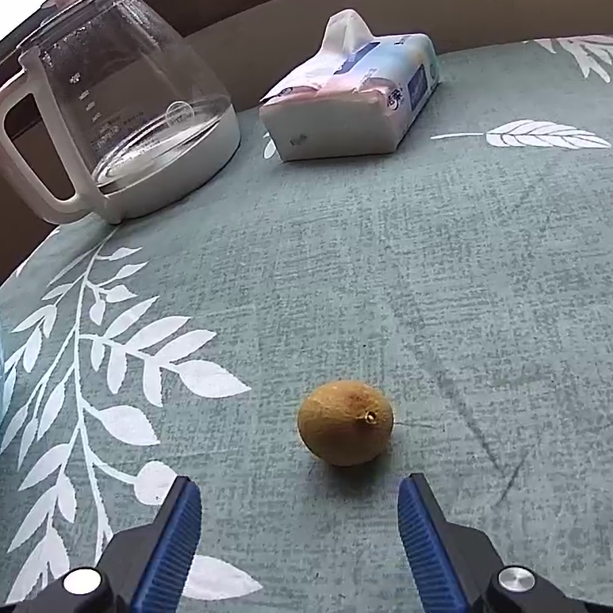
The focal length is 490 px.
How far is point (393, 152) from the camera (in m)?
0.283
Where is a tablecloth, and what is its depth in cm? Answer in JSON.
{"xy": [542, 281], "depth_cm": 17.0}
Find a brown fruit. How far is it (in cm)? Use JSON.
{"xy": [346, 421], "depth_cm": 14.1}
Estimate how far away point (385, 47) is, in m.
0.297
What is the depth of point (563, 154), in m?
0.213
